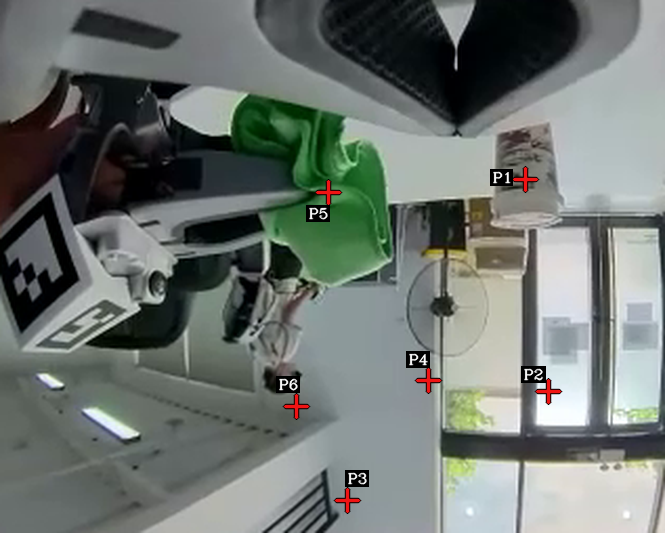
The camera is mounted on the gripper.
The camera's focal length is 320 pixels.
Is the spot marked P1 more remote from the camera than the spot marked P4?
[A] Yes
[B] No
B
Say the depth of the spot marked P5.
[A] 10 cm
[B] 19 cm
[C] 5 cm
B
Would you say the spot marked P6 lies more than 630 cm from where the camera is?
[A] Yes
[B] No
B
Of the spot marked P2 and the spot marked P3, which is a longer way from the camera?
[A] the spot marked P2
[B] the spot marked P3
B
